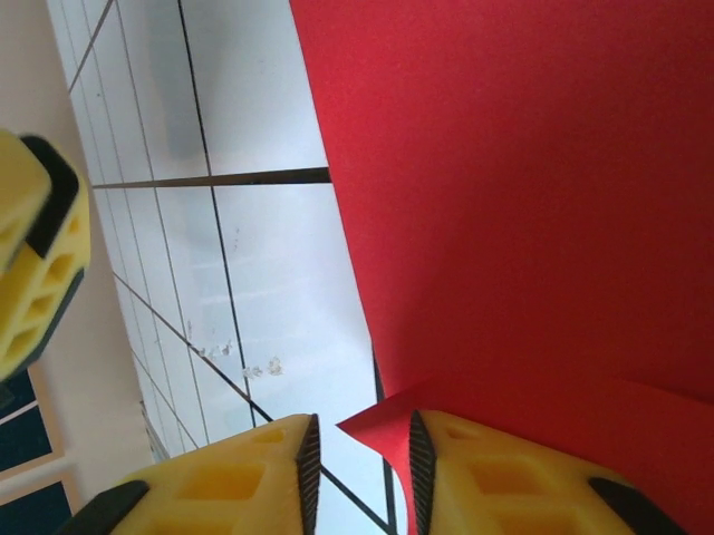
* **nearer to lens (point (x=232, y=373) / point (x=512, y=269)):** point (x=512, y=269)
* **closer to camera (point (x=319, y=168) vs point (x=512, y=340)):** point (x=512, y=340)
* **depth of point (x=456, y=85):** 2.8 inches
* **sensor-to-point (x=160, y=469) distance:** 2.7 inches
